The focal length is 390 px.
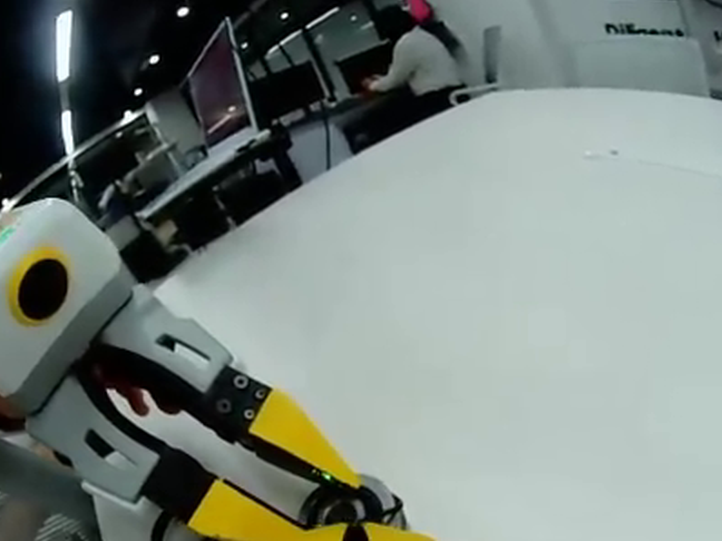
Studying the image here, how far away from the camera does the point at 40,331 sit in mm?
101

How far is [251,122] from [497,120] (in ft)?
1.468

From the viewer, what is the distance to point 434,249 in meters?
0.307

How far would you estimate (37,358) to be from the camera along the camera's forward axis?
0.099m

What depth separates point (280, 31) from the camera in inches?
142.82

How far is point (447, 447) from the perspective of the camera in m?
0.152

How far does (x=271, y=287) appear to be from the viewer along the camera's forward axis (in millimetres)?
357

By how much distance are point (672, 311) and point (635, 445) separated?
0.307 ft

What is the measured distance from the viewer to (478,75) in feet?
6.997

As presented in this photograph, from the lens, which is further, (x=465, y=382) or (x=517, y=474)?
(x=465, y=382)

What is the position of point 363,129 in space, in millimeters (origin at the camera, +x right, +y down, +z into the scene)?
(17, -790, 2047)

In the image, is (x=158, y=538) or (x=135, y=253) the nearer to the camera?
(x=158, y=538)

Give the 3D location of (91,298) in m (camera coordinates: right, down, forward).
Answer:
(-0.104, 0.007, 0.122)

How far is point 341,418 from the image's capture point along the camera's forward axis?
0.189 metres

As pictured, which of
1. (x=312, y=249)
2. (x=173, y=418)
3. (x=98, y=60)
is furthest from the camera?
(x=98, y=60)

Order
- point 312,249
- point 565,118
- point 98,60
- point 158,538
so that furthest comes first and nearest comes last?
1. point 98,60
2. point 565,118
3. point 312,249
4. point 158,538

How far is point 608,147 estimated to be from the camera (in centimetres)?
39.5

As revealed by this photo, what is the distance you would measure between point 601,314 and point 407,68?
2079 millimetres

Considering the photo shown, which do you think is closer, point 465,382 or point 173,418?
point 465,382

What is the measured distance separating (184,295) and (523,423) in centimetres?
41.4

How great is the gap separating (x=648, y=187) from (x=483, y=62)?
2.214 metres

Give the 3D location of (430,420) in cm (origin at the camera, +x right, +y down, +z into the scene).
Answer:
(3.3, 7.0, 16.9)

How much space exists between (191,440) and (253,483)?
7.0cm
